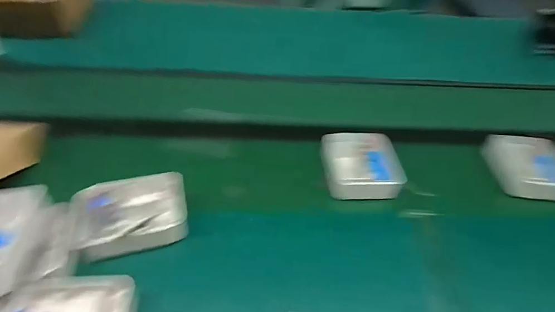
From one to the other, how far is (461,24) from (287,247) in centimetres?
108.1

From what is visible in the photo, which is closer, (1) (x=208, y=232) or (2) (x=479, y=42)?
(1) (x=208, y=232)

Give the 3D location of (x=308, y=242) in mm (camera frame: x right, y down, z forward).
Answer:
(60, 167, 652)

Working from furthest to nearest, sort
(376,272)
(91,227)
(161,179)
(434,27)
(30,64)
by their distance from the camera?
1. (434,27)
2. (30,64)
3. (376,272)
4. (161,179)
5. (91,227)

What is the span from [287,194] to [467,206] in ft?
1.195

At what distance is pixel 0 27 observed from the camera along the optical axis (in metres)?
0.772

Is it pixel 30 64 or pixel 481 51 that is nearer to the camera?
pixel 30 64

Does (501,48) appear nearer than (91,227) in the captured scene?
No

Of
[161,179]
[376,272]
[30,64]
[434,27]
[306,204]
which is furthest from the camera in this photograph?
[434,27]

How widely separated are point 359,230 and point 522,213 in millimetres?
278

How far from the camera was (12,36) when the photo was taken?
0.797 meters

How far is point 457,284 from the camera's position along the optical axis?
676mm

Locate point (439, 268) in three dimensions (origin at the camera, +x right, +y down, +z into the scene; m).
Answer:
(0.341, 0.237, 0.712)

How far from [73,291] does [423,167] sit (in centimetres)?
70.2

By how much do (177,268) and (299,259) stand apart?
22.5 cm

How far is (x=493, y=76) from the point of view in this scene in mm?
1168

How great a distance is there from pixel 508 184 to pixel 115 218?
0.651 metres

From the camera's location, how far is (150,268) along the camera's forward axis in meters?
0.572

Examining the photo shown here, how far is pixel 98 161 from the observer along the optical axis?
0.588m

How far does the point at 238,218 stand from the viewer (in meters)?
0.665

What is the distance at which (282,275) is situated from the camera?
25.35 inches

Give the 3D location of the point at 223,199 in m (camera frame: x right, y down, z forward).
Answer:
(-0.105, 0.084, 0.659)

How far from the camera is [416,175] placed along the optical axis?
2.604 feet
